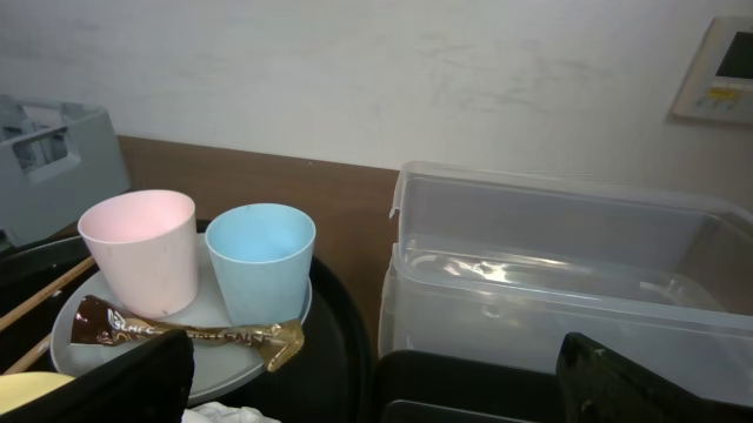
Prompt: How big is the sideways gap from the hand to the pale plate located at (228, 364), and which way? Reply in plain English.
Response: About 10.6 centimeters to the left.

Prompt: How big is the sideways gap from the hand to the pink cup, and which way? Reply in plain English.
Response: About 15.2 centimeters to the left.

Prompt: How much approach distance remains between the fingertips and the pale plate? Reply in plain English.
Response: Roughly 13.3 centimeters.

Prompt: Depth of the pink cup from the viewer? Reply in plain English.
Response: Around 25.5 centimeters.

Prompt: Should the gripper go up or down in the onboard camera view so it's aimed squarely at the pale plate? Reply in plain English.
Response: It's down.

